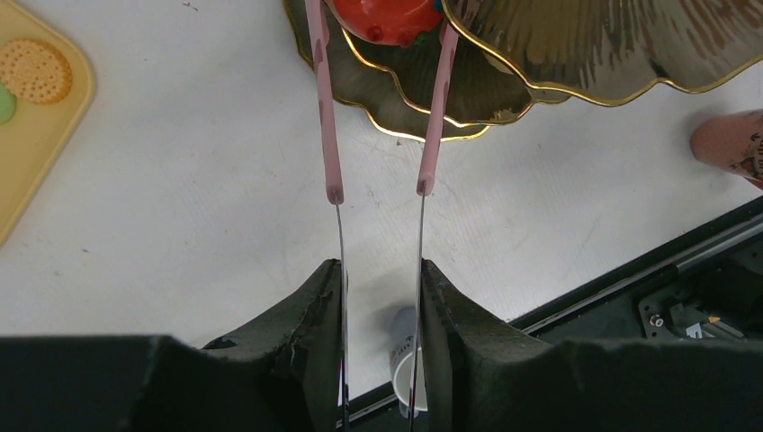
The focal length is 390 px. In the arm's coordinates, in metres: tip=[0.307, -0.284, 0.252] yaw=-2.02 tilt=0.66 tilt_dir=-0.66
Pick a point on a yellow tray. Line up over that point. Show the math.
Yellow tray: pixel (35, 134)
Going straight down, the gripper lands at: (347, 183)
Gap right in the image ≈ -0.260 m
Gap up in the image ≈ 0.048 m
Image right, in the arm's axes = (cos(yaw), sin(yaw)) = (cos(-2.02), sin(-2.02)) = (-0.434, -0.901)
Image up, in the arm's axes = (-sin(yaw), cos(yaw)) = (0.901, -0.434)
Move = gap right × image right + gap up × image up = -0.260 × (-0.434, -0.901) + 0.048 × (0.901, -0.434) = (0.156, 0.213) m
Target = tip + move = (0.307, -0.284) + (0.156, 0.213) = (0.463, -0.071) m
Length of the move = √(0.156² + 0.213²) = 0.264 m
Lined up before the move (within 0.02 m)? 0.264 ≥ 0.02, so no
